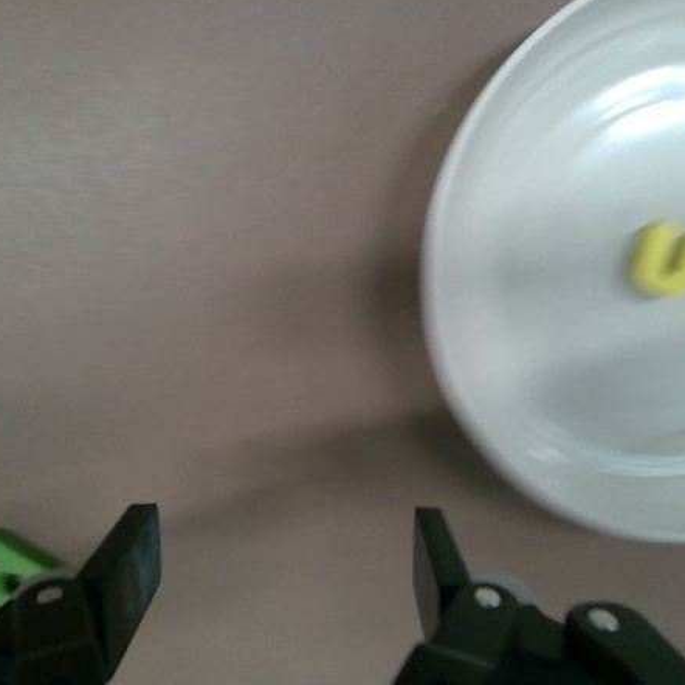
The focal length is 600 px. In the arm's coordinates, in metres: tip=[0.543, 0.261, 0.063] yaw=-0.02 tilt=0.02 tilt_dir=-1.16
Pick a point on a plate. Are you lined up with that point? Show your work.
Plate: at (629, 366)
Going straight down, the gripper lands at: (297, 446)
Gap right in the picture ≈ 0.125 m
Gap up in the picture ≈ 0.031 m
Picture right, in the arm's axes = (cos(yaw), sin(yaw)) = (cos(-0.02), sin(-0.02)) = (1.000, -0.020)
Picture up, in the arm's axes = (-sin(yaw), cos(yaw)) = (0.020, 1.000)
Move = gap right × picture right + gap up × picture up = 0.125 × (1.000, -0.020) + 0.031 × (0.020, 1.000) = (0.126, 0.029) m
New position = tip + move = (0.543, 0.261) + (0.126, 0.029) = (0.669, 0.290) m
Distance to move = √(0.126² + 0.029²) = 0.129 m
Lined up (within 0.02 m)? 0.129 ≥ 0.02, so no
